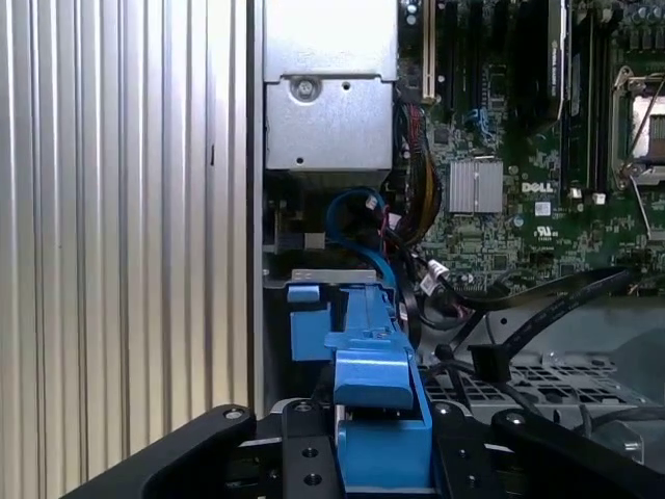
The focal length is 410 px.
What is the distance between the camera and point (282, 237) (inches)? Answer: approximately 9.0 in
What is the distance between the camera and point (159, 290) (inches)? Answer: approximately 14.5 in
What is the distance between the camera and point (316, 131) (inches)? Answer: approximately 7.9 in
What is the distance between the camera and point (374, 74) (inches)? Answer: approximately 7.8 in
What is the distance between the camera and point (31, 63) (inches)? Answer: approximately 14.3 in
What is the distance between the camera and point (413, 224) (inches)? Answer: approximately 11.2 in
